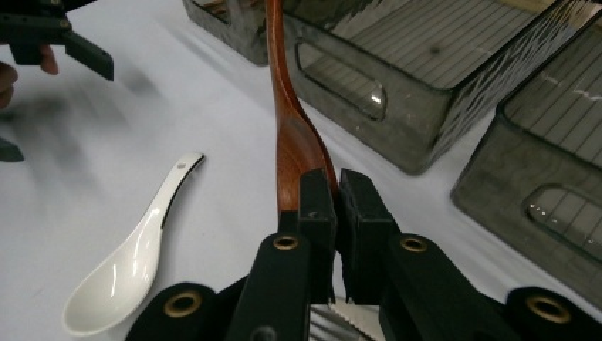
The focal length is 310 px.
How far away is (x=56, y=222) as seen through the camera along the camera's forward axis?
0.226 meters

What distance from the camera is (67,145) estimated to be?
272 millimetres

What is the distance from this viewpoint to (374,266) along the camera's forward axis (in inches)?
2.96

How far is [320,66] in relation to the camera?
0.800 ft

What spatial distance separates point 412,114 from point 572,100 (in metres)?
0.157

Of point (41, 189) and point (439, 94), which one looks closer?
point (439, 94)

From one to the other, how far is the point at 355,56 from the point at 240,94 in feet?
0.444

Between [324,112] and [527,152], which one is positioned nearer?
[527,152]

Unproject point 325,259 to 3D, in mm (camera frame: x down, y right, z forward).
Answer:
(21, 6, 74)

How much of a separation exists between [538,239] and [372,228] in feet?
0.453

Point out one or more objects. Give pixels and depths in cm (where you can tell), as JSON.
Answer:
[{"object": "white ceramic spoon", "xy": [135, 249], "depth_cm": 19.3}, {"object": "brown wooden spoon", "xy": [287, 121]}]

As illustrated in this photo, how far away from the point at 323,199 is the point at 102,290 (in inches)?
6.61

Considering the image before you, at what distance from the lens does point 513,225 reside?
0.544 ft

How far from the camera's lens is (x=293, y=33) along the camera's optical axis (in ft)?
0.707

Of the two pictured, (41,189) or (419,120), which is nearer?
(419,120)

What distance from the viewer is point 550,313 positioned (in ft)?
0.179

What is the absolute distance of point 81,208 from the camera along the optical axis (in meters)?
0.231

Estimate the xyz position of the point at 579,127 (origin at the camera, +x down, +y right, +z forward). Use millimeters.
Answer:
(-31, 200, 219)
